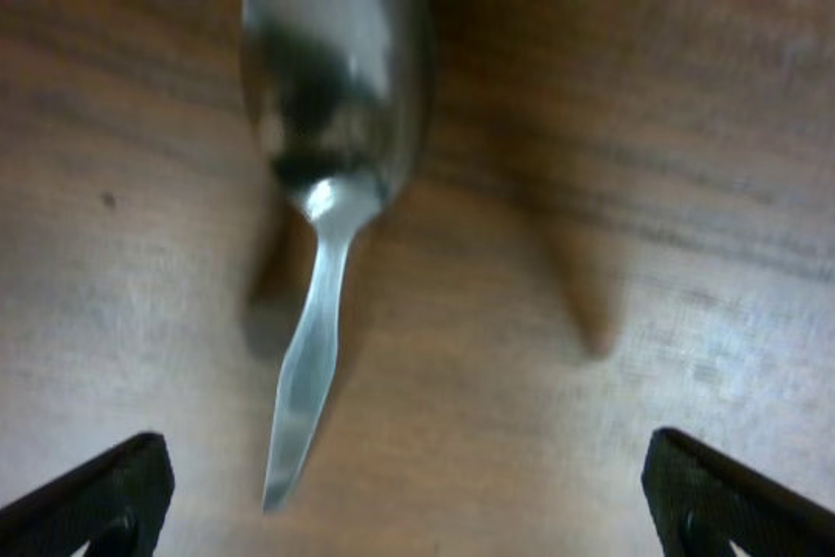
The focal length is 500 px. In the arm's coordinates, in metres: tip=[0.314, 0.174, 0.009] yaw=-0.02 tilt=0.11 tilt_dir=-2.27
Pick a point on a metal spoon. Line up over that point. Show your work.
Metal spoon: pixel (336, 53)
Spot straight below the gripper: (413, 385)
Error right in the image ~ -0.011 m
Error up in the image ~ 0.068 m
Image right, in the arm's axes = (cos(yaw), sin(yaw)) = (cos(-0.02), sin(-0.02)) = (1.000, -0.020)
Image up, in the arm's axes = (-sin(yaw), cos(yaw)) = (0.020, 1.000)
Move = error right * image right + error up * image up = -0.011 * (1.000, -0.020) + 0.068 * (0.020, 1.000) = (-0.010, 0.068) m
Target = tip + move = (0.314, 0.174) + (-0.010, 0.068) = (0.304, 0.242) m
Distance to move = sqrt((-0.010)**2 + 0.068**2) = 0.069 m
Lined up before the move (within 0.02 m)? 0.069 >= 0.02, so no
